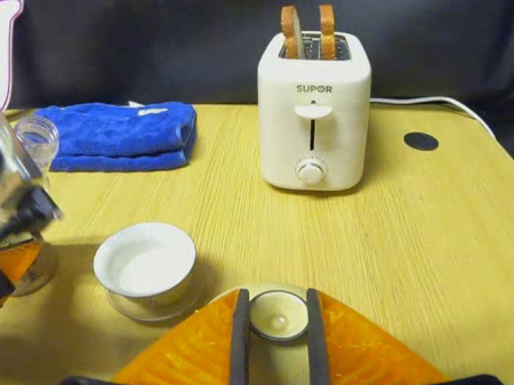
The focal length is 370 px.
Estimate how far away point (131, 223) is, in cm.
40.5
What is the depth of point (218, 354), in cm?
9.5
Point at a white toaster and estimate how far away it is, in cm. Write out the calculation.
Position in the image: (310, 88)
Edge pixels: (258, 111), (368, 111)
Size in pixels = 368 − 258 = 110 px
Actual size ≈ 12.2 cm
Distance = focal length × actual size ÷ size in pixels = 370 × 12.2 ÷ 110 = 41.0 cm
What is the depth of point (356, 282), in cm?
32.0
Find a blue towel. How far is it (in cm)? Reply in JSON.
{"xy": [118, 137], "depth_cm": 52.6}
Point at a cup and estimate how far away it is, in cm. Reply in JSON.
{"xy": [147, 280], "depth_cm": 27.1}
